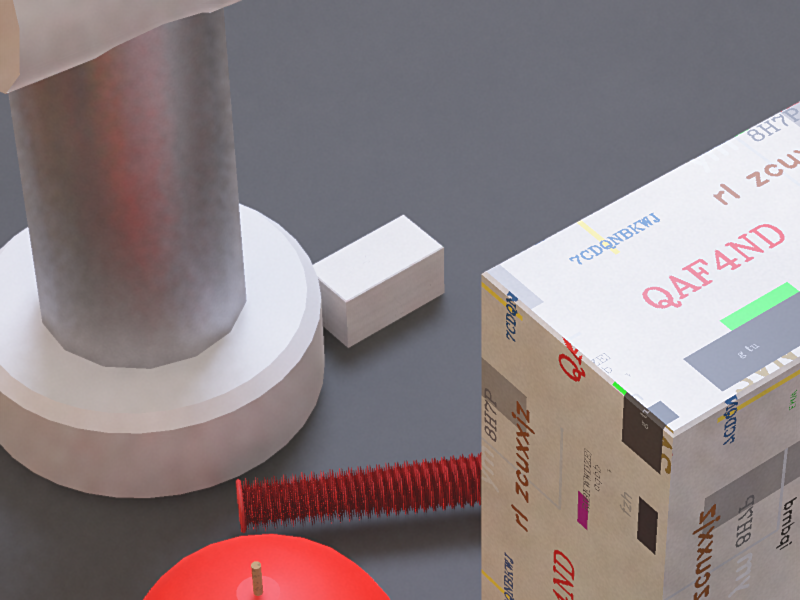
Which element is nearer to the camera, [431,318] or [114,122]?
[114,122]

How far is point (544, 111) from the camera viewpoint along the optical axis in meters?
0.95

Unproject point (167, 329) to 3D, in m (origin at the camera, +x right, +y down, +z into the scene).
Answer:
(-0.066, 0.008, 0.811)

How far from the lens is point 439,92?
3.159 ft

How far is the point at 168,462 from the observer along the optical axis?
2.676ft

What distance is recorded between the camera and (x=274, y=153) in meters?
0.94

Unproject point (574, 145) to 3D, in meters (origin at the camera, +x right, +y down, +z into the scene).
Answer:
(0.058, -0.051, 0.941)

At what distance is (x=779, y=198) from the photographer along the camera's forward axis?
23.57 inches

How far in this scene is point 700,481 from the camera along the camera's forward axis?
0.57 meters

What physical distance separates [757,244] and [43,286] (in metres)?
0.29

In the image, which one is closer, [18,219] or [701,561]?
[701,561]

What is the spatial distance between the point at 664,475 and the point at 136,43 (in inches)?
9.45

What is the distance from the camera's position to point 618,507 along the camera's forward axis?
1.905 ft

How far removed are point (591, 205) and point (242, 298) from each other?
14.1 cm

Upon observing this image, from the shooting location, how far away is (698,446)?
55.7cm

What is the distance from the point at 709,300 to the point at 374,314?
0.30 m

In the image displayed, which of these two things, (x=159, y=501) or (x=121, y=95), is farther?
(x=159, y=501)

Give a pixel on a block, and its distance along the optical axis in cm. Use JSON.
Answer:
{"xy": [379, 280], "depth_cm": 86.6}
